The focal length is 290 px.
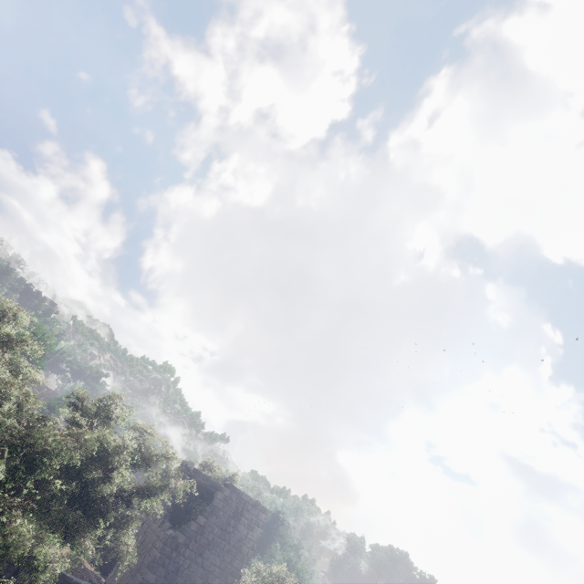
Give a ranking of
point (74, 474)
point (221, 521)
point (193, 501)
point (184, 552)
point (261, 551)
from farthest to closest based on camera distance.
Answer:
point (261, 551) > point (193, 501) > point (221, 521) > point (184, 552) > point (74, 474)

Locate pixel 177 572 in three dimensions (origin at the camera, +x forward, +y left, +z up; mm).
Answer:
(17578, 6894, -16891)

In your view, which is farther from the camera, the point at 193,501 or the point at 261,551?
the point at 261,551

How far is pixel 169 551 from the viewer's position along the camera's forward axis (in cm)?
1770

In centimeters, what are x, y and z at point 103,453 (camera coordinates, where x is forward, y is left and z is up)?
(1159, 748, -639)

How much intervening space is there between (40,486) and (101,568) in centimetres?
2694

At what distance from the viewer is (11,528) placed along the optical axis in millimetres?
7277

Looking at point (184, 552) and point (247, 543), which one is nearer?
point (184, 552)

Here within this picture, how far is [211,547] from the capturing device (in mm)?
18984

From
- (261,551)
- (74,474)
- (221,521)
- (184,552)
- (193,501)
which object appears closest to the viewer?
(74,474)

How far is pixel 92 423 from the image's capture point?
1259 centimetres

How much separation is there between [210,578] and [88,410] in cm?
1456

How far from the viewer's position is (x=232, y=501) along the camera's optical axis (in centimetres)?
2064

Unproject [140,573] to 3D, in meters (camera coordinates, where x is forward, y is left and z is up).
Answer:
(17.23, 8.97, -16.62)

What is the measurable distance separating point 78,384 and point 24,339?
220 feet

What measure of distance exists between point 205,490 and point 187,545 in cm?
511

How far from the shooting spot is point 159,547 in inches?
699

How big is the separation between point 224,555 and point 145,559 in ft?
15.9

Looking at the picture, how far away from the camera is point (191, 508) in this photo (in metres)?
25.2

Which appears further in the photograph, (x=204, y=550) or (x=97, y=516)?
(x=204, y=550)

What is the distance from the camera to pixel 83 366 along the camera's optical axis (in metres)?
79.9

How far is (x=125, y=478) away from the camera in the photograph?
12078mm

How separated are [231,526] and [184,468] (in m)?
5.83
